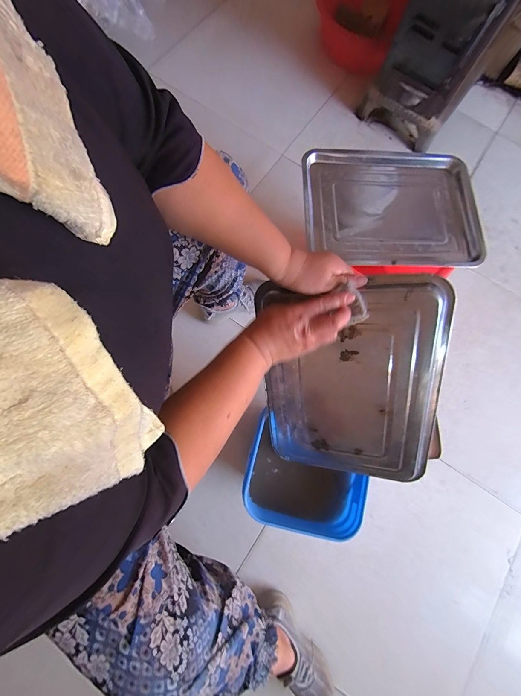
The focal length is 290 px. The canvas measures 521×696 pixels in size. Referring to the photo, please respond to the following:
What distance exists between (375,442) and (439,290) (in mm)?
270

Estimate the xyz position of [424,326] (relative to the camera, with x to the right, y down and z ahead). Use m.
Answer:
(0.221, -0.029, 0.388)

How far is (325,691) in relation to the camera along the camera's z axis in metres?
0.627

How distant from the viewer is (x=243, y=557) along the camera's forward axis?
2.359 feet

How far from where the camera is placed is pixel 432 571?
2.422 feet

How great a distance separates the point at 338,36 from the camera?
107.1 cm

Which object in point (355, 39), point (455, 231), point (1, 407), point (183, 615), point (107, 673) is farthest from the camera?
point (355, 39)

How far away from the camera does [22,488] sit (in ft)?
0.438

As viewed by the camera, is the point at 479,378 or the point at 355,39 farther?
the point at 355,39

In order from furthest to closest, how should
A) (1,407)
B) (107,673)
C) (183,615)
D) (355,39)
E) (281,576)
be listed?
1. (355,39)
2. (281,576)
3. (183,615)
4. (107,673)
5. (1,407)

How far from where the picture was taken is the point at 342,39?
3.493 ft

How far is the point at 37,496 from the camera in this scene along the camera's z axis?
0.138m

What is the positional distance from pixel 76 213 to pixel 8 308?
93mm

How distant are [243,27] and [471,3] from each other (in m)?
0.975

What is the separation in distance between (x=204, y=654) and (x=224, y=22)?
194.9cm

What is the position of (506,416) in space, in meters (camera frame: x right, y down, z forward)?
(0.738, 0.206, 0.862)

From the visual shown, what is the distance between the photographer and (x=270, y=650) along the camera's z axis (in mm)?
562

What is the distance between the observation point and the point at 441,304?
37.9 cm

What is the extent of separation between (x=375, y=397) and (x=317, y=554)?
516mm

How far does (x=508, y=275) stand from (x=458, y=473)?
663 mm

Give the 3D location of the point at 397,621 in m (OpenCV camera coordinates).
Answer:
(0.329, 0.657, 0.691)

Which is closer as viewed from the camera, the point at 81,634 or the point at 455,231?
the point at 81,634

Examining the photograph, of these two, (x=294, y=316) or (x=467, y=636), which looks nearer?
(x=294, y=316)
